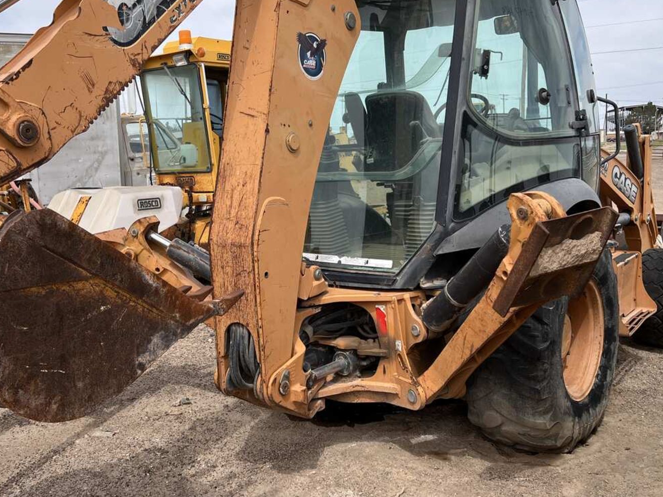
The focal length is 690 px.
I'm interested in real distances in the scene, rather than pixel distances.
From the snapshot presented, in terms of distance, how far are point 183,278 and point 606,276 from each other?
7.34 feet

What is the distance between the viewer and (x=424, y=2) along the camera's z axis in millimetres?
3291

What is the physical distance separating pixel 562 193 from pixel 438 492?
1.57 meters

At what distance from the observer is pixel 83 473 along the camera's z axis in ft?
10.8

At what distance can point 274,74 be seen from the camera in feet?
8.65

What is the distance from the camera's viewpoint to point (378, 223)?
3284 mm

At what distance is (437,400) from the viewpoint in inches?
163

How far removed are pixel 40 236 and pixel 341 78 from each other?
1565 mm

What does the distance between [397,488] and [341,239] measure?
116 cm

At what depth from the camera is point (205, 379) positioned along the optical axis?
4.73 m

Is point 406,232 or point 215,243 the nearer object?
point 215,243

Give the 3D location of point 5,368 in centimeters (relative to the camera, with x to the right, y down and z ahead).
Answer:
(-89, 33, 183)

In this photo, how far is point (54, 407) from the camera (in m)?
1.96

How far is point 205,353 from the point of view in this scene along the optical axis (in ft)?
17.6

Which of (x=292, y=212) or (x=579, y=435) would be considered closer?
(x=292, y=212)

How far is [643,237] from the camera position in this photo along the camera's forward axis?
18.4ft

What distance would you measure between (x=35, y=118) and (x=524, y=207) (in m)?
1.71

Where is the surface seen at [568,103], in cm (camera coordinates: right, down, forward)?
(129, -80, 387)

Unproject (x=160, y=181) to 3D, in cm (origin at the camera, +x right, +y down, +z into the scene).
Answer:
(-226, -89, 897)

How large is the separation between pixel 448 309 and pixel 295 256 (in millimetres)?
661
